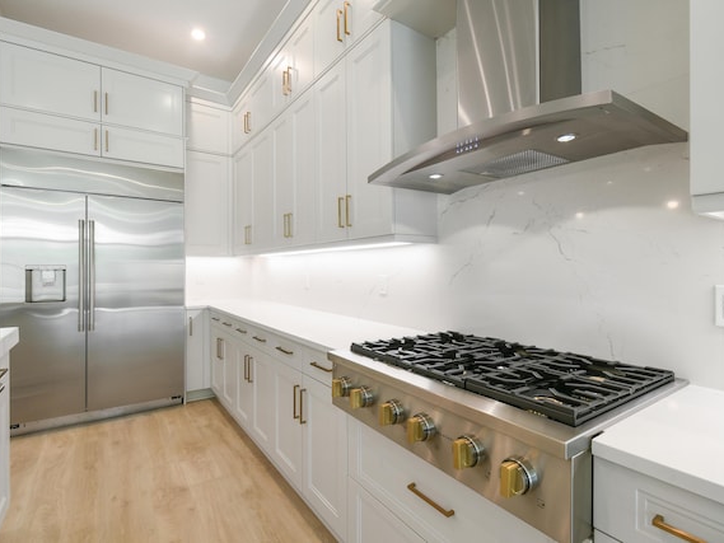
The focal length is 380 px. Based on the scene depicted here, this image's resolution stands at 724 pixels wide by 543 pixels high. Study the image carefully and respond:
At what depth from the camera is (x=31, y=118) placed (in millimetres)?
2743

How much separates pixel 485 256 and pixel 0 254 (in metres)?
3.19

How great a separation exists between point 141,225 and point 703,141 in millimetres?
3423

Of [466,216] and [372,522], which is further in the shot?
[466,216]

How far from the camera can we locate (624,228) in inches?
51.0

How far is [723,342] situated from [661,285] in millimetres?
212

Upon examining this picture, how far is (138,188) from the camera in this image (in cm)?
312

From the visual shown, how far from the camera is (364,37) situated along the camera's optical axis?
6.19 feet

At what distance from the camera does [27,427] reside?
2.76 metres

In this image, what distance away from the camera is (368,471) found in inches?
55.3

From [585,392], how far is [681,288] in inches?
20.4

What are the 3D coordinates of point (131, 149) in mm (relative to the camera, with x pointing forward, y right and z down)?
(3128, -1908, -1011)

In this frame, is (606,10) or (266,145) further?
(266,145)

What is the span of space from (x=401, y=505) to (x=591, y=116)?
1265 mm

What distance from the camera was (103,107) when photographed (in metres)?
3.01

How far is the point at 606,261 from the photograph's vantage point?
134 centimetres

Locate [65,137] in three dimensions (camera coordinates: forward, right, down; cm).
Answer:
(287, -226, -102)

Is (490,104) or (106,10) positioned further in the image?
(106,10)

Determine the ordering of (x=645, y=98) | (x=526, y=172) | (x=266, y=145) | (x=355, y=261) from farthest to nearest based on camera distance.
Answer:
1. (x=266, y=145)
2. (x=355, y=261)
3. (x=526, y=172)
4. (x=645, y=98)

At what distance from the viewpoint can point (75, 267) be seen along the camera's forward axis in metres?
2.85

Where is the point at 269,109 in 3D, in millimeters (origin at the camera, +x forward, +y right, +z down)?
(2947, -720, -1248)

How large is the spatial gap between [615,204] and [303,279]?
89.3 inches

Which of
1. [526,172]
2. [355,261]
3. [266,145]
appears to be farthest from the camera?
[266,145]
